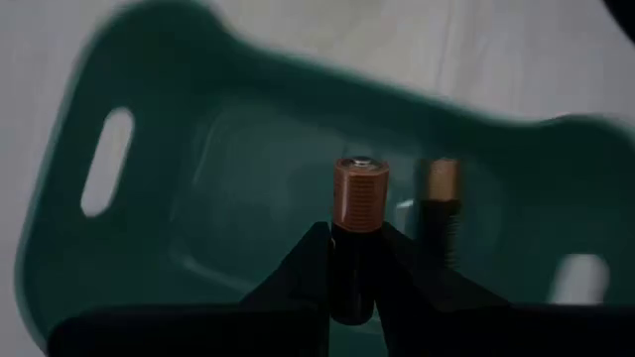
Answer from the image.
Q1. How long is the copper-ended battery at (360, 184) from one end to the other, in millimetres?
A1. The span of the copper-ended battery at (360, 184) along its longest direction is 21mm.

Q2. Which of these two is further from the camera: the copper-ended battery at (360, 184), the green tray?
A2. Ranking the copper-ended battery at (360, 184) and the green tray by depth, the farther comes out as the green tray.

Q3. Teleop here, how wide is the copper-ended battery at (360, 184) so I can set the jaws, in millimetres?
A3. The real width of the copper-ended battery at (360, 184) is roughly 14mm.

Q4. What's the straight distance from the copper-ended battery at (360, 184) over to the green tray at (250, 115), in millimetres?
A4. A string stretched from the copper-ended battery at (360, 184) to the green tray at (250, 115) would measure 75mm.

